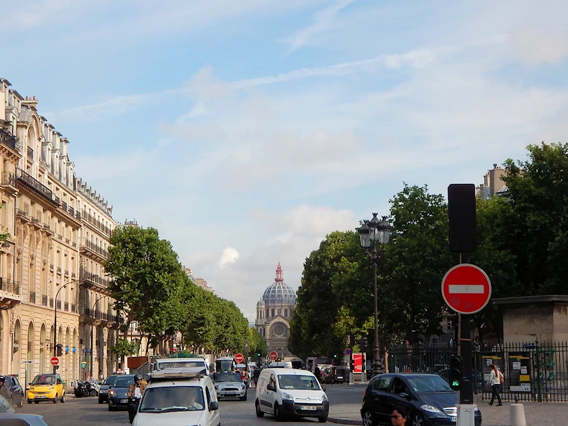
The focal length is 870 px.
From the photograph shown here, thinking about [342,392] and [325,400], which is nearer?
[325,400]

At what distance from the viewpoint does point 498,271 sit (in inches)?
2056

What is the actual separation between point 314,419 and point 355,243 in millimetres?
35828

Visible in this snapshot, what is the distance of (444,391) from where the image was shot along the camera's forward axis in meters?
22.1

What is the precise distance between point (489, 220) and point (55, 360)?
32.8m

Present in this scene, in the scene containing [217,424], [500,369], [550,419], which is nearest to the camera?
[217,424]

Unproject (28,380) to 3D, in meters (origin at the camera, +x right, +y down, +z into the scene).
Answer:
(-19.03, 12.43, 64.44)

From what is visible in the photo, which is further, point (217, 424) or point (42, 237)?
point (42, 237)

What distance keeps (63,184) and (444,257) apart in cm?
3997

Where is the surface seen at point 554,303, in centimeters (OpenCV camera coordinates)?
(1032, 346, 3303)

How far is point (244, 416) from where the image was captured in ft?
104

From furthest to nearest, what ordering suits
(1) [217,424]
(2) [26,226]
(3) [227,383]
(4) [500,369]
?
1. (2) [26,226]
2. (3) [227,383]
3. (4) [500,369]
4. (1) [217,424]

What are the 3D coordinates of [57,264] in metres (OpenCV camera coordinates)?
(-19.53, 4.40, 74.81)

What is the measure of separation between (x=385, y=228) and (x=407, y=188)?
78.0 ft

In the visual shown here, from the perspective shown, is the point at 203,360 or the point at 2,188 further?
the point at 2,188

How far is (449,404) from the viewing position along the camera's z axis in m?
21.4

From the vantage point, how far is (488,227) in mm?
57062

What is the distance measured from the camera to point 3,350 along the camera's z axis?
57156mm

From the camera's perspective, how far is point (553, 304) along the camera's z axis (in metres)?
33.0

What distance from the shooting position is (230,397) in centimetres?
4494

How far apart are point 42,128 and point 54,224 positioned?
8.24 metres

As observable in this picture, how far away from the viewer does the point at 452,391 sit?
22312 mm

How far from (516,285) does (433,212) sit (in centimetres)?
680
